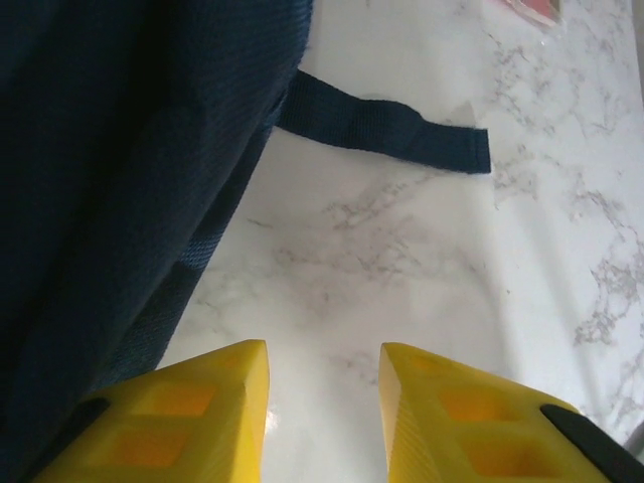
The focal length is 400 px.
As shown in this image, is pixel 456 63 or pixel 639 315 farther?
pixel 639 315

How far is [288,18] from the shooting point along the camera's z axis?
10.6 centimetres

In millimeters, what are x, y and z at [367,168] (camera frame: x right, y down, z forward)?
(20, -30, 168)

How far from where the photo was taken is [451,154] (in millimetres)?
196

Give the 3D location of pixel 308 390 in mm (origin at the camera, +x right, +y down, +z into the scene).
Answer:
(-5, 57, 147)

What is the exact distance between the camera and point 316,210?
15.3 centimetres

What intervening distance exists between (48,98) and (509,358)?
23.7 centimetres

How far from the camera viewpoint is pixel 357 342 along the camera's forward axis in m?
0.161

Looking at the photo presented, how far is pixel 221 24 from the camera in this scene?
0.095 meters

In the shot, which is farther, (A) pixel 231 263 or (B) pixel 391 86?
(B) pixel 391 86

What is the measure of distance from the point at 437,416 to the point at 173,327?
8.4 centimetres

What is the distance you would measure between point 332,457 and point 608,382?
0.253 metres

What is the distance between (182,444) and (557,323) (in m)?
0.262

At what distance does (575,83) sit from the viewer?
281 millimetres

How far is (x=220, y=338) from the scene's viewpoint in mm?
130

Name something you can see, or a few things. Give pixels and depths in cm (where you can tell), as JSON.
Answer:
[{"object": "bag", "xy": [121, 151]}, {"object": "dark strap", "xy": [387, 128], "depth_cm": 16.9}]

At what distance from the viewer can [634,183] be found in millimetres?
336
